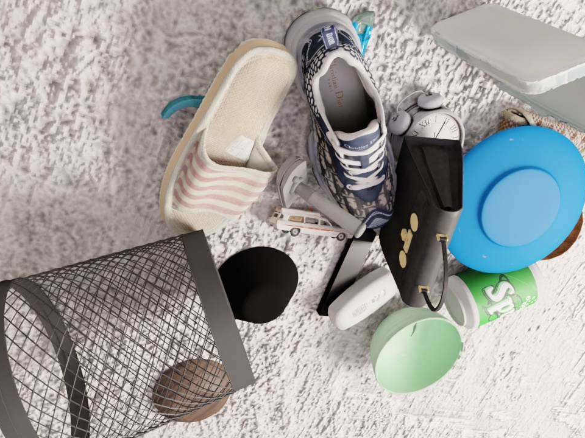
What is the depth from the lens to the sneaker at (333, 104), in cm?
62.6
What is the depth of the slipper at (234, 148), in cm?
62.0
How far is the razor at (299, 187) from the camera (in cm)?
67.0
